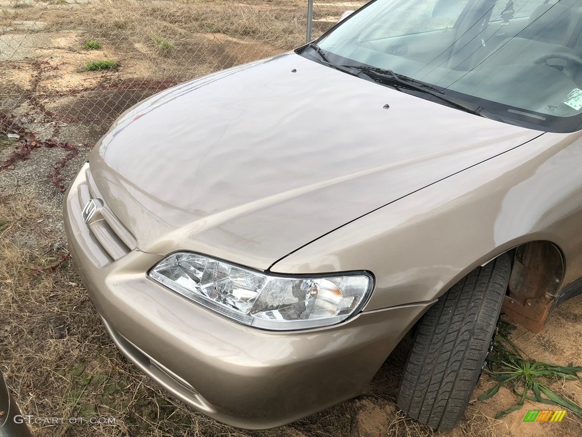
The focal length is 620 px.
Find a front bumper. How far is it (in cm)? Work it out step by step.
Pixel: (227, 345)
Endpoints: (81, 277), (361, 388)
Size in pixels = sqrt((361 - 81)^2 + (388 - 277)^2) = 301 px
Actual size ≈ 72.6 cm
Depth = focal length * actual size / size in pixels = 620 * 72.6 / 301 = 149.5 cm
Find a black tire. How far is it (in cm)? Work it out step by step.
Pixel: (453, 347)
Endpoints: (420, 421), (506, 253)
Size in pixels = sqrt((506 - 420)^2 + (421 - 253)^2) = 189 px
Actual size ≈ 50.2 cm
Depth = focal length * actual size / size in pixels = 620 * 50.2 / 189 = 164.7 cm
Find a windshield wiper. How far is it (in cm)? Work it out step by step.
Pixel: (411, 85)
Endpoints: (320, 49), (485, 112)
Size in pixels = sqrt((485 - 320)^2 + (112 - 49)^2) = 177 px
Actual size ≈ 58.6 cm
Depth = focal length * actual size / size in pixels = 620 * 58.6 / 177 = 205.3 cm
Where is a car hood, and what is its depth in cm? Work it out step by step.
Pixel: (278, 158)
Endpoints: (96, 182), (536, 134)
Size in pixels = sqrt((536 - 96)^2 + (182 - 134)^2) = 443 px
Actual size ≈ 124.5 cm
Depth = focal length * actual size / size in pixels = 620 * 124.5 / 443 = 174.2 cm
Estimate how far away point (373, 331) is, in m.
1.486
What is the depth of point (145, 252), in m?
1.591
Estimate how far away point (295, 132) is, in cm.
184.9
